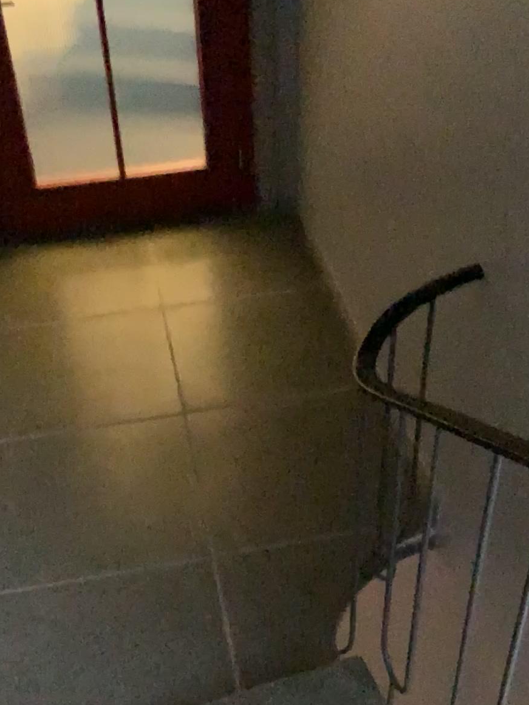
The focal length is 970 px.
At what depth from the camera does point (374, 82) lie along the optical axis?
2846 millimetres

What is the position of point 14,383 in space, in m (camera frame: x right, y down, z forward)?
(-0.91, 0.11, 3.54)

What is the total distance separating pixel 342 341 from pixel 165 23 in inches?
59.5

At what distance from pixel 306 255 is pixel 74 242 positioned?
1.04 m

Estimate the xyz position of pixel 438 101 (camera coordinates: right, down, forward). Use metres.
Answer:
(0.41, -0.59, 2.37)

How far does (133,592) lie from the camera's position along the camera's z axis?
9.03ft

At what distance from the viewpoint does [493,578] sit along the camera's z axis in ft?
8.09

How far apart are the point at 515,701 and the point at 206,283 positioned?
7.28ft

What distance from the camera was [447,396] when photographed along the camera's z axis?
2.52 meters

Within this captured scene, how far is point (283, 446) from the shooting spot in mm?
3221

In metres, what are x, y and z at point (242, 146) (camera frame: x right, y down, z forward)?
(-0.10, -0.90, 4.33)

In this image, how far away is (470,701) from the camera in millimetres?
2787

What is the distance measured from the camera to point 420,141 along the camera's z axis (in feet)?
8.30

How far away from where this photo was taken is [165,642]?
8.58ft

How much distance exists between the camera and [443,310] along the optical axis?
254 cm

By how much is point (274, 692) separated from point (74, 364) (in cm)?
168
